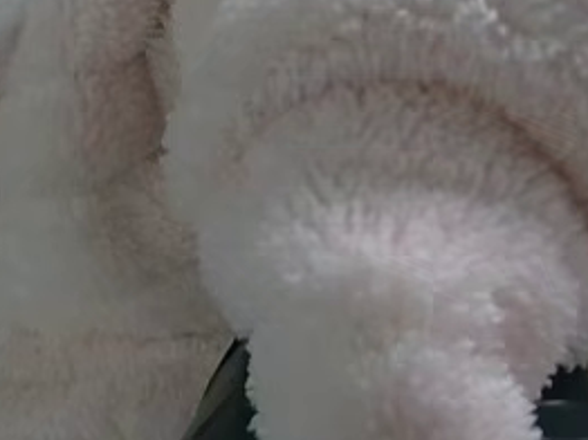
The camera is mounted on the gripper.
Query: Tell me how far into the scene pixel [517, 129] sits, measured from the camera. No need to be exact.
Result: The distance from the camera to pixel [517, 129] is 6 centimeters.
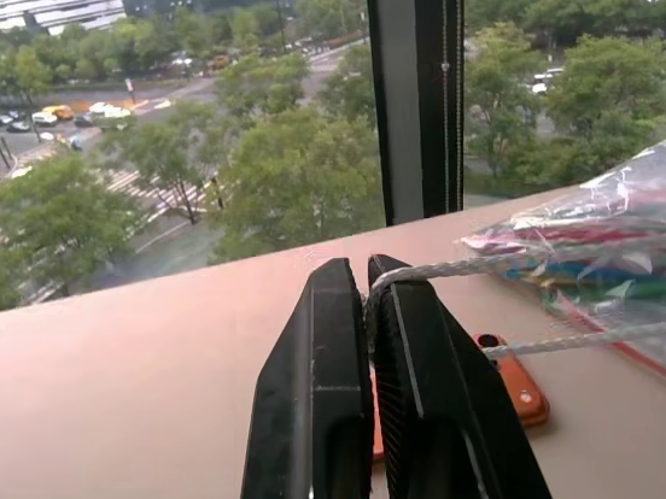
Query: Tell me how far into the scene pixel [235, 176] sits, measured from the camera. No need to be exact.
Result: The distance from the camera to pixel [235, 176] is 112 centimeters.
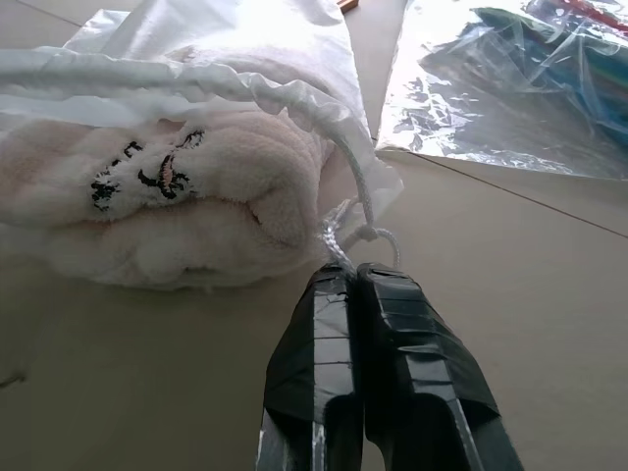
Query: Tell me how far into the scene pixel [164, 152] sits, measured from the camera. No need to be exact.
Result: The distance from the camera to pixel [164, 152] is 11 centimeters.
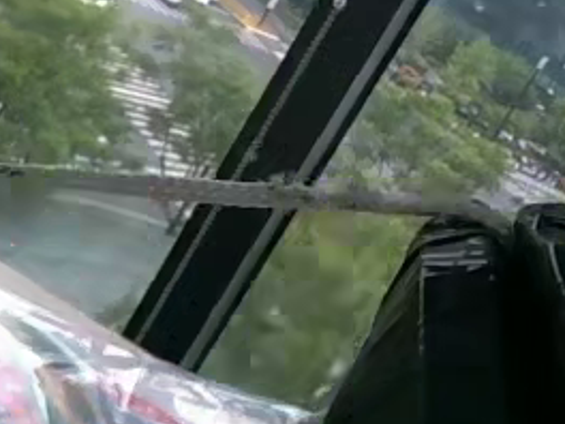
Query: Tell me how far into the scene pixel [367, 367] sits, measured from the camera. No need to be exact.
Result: The distance from the camera to pixel [367, 367] is 7 centimeters.
